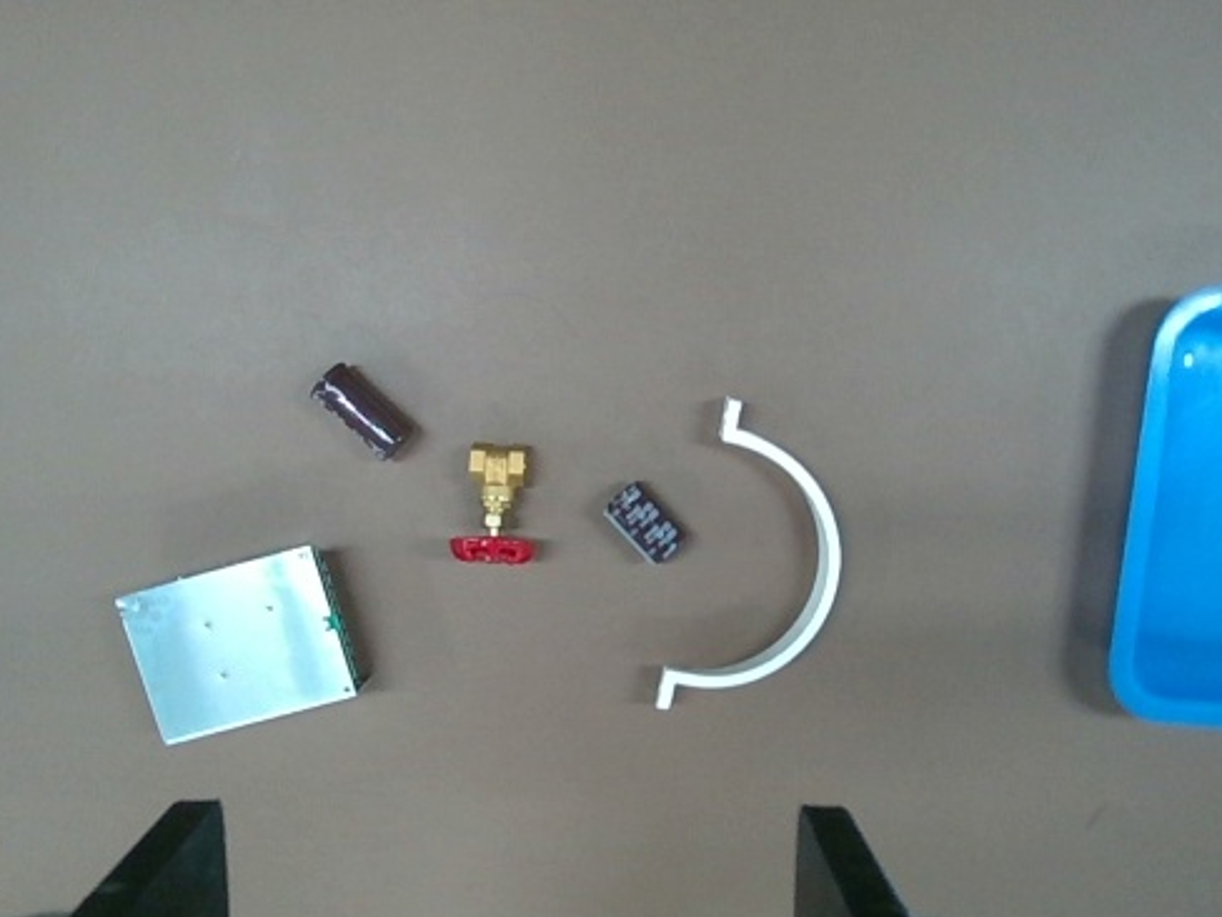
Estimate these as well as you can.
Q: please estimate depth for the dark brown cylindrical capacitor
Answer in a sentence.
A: The camera's distance to the dark brown cylindrical capacitor comes out to 0.60 meters.
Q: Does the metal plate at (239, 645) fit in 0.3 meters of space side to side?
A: Yep
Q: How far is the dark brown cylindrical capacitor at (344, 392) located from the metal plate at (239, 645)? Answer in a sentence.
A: Taking depth into account, the dark brown cylindrical capacitor at (344, 392) and the metal plate at (239, 645) are 0.17 meters apart.
